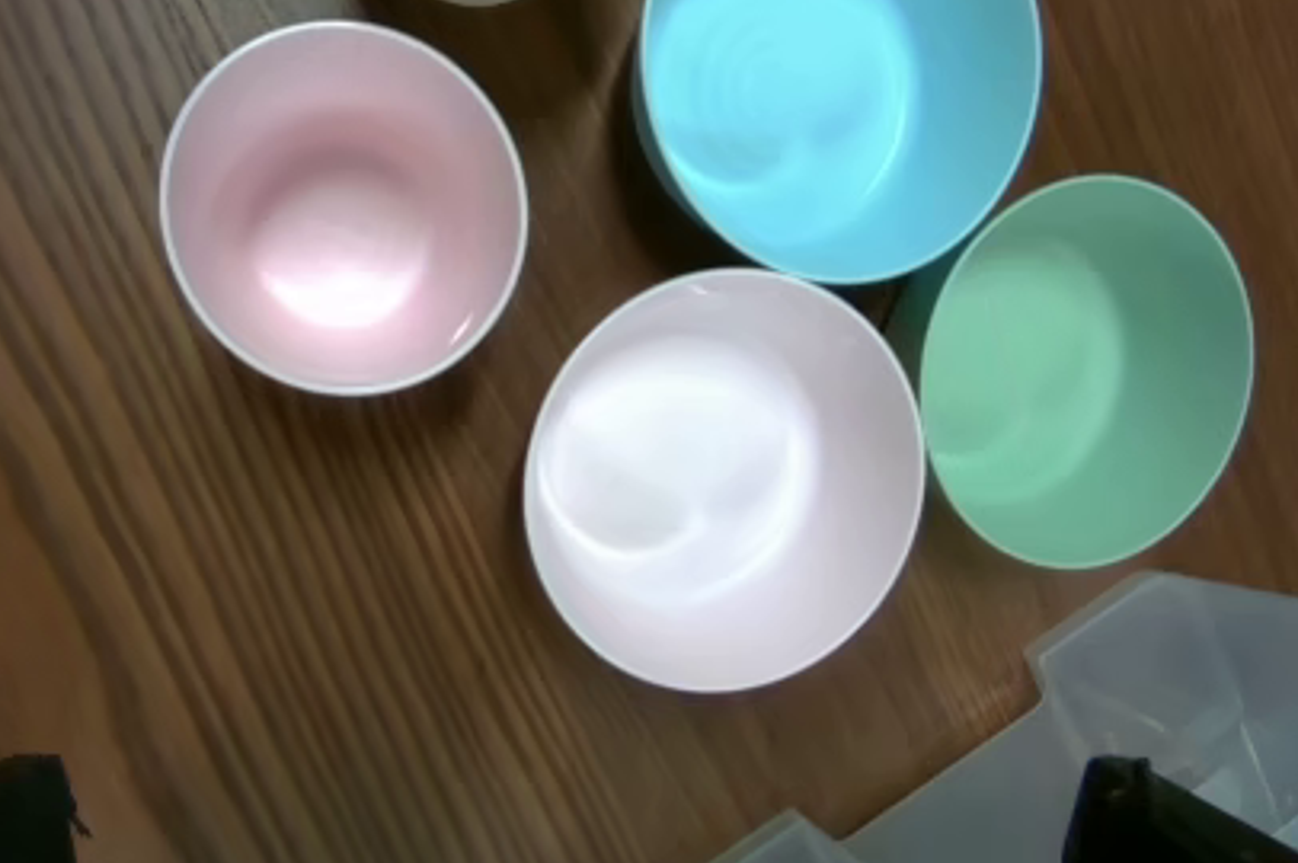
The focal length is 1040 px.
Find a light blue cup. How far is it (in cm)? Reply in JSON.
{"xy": [842, 49], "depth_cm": 32.4}
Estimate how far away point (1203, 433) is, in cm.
33.3
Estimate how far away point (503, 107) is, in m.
0.30
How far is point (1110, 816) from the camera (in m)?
0.09
